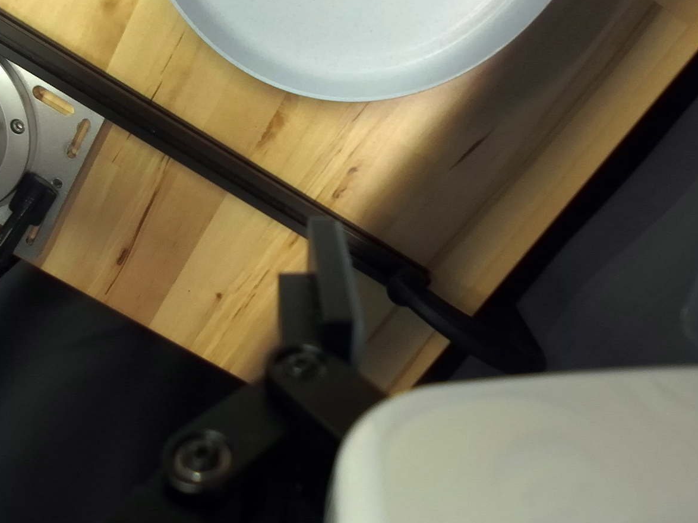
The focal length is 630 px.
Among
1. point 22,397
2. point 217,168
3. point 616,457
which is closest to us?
point 616,457

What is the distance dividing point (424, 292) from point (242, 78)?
0.18m

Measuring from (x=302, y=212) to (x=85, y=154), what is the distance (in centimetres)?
14.9

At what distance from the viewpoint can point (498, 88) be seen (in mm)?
395

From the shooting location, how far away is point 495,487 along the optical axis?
0.225 feet

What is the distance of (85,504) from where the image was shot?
392 mm

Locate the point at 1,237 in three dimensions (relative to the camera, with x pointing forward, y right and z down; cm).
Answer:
(40.2, -23.7, -1.6)

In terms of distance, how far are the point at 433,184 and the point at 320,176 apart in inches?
2.87

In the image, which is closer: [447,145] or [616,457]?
[616,457]

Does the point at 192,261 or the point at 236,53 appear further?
the point at 192,261

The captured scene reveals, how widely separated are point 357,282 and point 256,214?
84 millimetres

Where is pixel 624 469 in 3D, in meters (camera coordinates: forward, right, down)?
(0.071, 0.029, 0.022)

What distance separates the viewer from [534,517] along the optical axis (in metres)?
0.07

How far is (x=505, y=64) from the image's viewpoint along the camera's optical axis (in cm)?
38.9

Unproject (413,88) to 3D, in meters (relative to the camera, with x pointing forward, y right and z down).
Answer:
(0.374, 0.036, -0.101)

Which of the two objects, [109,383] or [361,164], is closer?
[361,164]

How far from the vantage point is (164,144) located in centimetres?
38.1

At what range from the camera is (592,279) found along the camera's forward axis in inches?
16.89

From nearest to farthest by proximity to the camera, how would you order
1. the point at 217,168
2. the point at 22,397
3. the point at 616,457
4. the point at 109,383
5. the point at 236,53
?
the point at 616,457, the point at 236,53, the point at 217,168, the point at 22,397, the point at 109,383

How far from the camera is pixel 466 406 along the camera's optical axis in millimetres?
77

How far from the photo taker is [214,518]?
88mm

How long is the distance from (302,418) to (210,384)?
0.41 m
